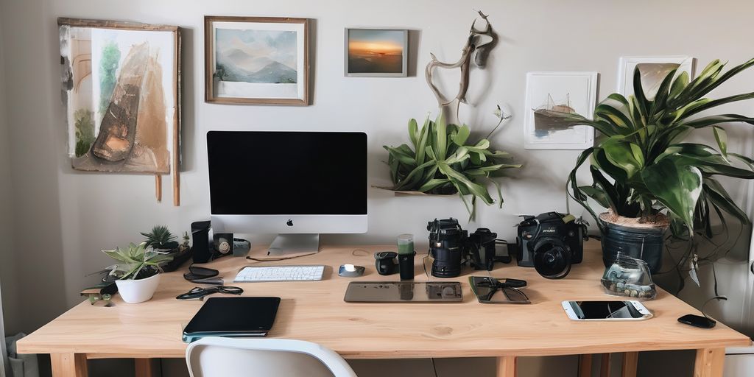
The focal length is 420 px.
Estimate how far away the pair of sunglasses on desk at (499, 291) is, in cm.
136.6
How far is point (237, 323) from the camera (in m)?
1.145
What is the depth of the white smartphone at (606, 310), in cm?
121.9
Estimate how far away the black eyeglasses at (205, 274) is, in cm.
147.2
